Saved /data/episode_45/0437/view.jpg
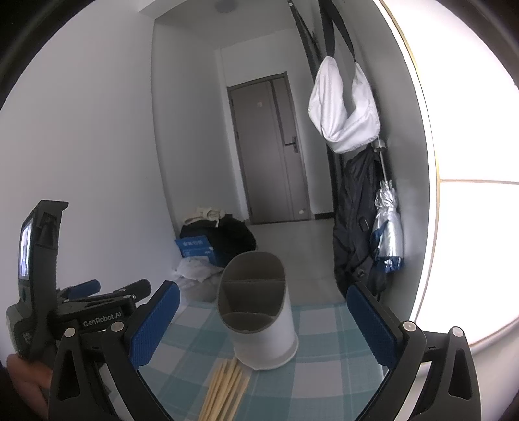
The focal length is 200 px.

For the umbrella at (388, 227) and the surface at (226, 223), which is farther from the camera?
The surface at (226, 223)
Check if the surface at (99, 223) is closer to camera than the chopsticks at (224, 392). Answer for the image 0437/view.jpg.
No
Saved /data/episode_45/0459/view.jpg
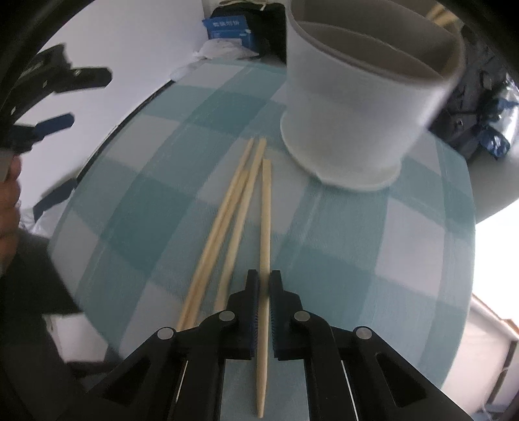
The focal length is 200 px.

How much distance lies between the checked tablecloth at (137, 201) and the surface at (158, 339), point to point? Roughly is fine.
12 cm
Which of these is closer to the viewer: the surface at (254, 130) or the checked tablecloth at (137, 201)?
The checked tablecloth at (137, 201)
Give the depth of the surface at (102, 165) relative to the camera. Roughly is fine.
16 cm
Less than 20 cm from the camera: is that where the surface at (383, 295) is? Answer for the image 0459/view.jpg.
Yes
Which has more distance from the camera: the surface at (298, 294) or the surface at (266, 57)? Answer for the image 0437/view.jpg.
The surface at (266, 57)
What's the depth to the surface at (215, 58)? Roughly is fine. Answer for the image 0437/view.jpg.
212 cm
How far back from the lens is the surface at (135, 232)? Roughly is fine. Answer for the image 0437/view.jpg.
105 cm
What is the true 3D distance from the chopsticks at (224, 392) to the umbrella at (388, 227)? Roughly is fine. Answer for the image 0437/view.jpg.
47 cm
